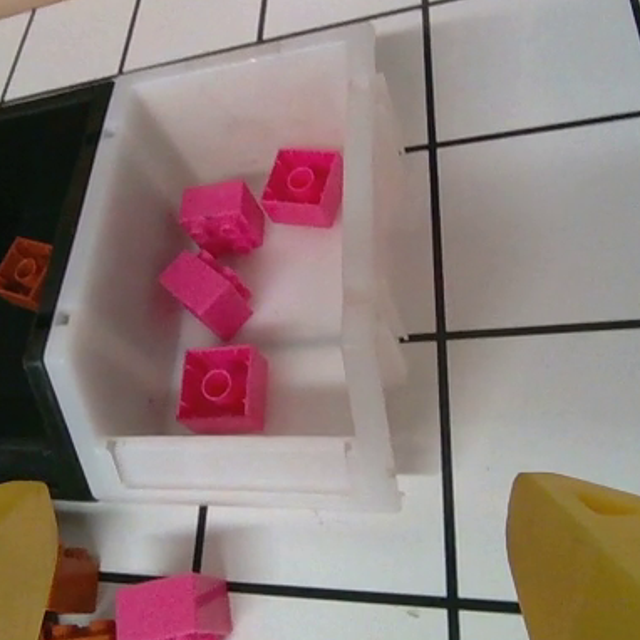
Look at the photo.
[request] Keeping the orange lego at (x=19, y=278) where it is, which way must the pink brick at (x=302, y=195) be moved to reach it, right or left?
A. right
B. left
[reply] B. left
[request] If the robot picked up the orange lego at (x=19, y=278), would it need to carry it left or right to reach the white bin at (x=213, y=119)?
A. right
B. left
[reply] A. right
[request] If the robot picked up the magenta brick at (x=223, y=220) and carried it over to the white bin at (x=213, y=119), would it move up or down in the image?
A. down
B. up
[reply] B. up
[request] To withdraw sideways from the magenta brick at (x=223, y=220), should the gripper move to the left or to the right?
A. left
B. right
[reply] B. right
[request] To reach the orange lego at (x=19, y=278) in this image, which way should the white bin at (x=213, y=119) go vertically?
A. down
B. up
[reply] A. down
